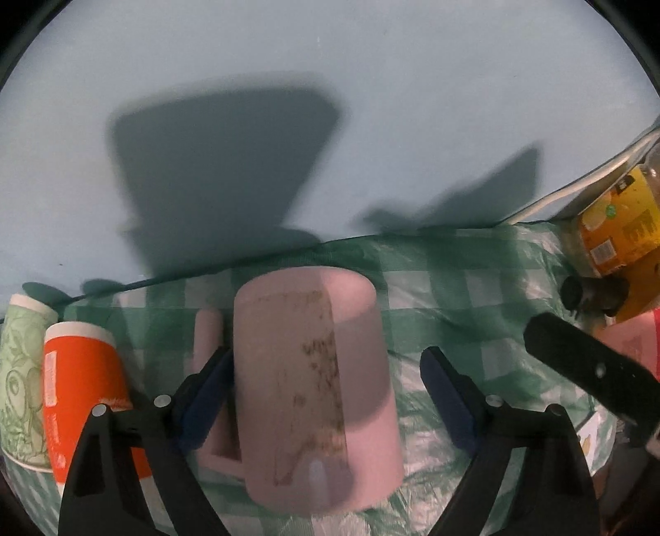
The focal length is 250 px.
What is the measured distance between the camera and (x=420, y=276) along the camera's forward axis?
16.0 centimetres

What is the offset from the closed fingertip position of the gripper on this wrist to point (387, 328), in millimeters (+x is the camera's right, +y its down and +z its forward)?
(35, -4, 17)

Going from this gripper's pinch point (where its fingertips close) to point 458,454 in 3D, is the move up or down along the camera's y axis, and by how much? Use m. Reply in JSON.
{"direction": "down", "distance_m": 0.082}

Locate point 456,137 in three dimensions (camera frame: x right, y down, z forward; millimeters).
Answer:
(63, -70, 100)

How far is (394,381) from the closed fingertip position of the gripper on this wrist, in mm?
47

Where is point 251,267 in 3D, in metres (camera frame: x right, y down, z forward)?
(-0.048, -0.006, 0.152)

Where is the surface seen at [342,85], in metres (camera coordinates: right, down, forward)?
(0.005, -0.067, 0.070)

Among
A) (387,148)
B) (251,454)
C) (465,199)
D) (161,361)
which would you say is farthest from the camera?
(465,199)

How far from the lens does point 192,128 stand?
0.234ft

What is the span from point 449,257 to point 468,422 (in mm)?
129

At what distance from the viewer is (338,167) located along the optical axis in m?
0.112

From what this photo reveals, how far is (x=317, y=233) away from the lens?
165mm

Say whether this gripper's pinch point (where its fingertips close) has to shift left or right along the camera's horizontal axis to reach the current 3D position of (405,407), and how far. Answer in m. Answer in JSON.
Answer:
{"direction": "right", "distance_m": 0.046}

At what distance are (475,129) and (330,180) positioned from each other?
81 mm

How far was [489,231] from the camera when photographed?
180 millimetres

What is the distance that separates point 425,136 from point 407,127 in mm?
12

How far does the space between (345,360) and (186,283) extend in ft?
0.389

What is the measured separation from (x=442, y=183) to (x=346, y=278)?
3.80 inches

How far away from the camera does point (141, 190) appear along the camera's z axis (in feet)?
0.292

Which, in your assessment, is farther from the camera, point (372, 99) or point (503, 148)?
point (503, 148)

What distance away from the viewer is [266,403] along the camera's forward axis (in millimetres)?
73

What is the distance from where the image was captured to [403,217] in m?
0.167

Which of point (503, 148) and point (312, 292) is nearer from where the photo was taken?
point (312, 292)

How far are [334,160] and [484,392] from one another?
0.171 metres

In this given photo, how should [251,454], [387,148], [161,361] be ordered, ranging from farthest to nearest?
1. [161,361]
2. [387,148]
3. [251,454]

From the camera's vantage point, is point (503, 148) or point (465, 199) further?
point (465, 199)

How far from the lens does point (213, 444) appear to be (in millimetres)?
95
